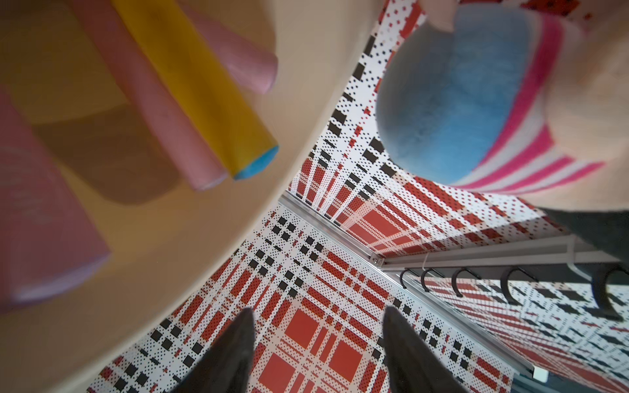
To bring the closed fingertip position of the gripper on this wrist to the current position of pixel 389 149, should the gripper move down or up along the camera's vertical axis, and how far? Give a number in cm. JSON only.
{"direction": "up", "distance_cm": 7.1}

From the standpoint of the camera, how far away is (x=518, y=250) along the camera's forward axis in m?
0.256

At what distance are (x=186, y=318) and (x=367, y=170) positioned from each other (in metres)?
0.582

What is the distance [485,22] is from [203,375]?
0.134 m

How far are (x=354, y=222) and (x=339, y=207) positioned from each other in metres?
0.054

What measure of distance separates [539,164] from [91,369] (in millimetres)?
161

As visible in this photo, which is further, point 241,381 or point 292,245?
point 292,245

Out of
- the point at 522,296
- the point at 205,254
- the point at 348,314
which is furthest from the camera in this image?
the point at 348,314

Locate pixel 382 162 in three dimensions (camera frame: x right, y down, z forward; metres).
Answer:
(0.096, -0.044, 0.332)

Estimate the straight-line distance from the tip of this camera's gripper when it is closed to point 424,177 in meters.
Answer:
0.079

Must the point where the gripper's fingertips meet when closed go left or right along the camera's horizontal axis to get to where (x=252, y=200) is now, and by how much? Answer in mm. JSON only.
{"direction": "left", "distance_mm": 43}

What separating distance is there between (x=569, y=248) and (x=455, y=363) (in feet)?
1.980

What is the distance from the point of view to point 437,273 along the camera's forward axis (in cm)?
39.6

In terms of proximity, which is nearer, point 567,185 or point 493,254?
point 567,185

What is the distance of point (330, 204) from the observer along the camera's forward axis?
0.577 metres

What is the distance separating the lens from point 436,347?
2.081 feet

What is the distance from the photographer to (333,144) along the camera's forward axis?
377 millimetres

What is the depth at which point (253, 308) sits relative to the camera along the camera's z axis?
23.71 inches

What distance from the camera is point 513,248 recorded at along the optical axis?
10.35 inches

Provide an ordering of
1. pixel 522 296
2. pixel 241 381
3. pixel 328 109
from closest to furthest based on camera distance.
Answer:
pixel 241 381, pixel 328 109, pixel 522 296

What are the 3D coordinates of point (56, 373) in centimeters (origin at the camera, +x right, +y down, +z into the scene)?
(-7.5, 4.8, 6.3)

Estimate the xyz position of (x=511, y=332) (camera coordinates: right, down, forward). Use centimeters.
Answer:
(45.6, 30.5, 52.0)

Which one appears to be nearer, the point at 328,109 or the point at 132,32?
the point at 132,32

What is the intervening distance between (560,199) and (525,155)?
0.037m

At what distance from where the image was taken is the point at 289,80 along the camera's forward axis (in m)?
0.148

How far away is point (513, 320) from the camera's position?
453 millimetres

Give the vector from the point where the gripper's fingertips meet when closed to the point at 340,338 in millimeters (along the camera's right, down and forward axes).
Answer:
(62, 322, 513)
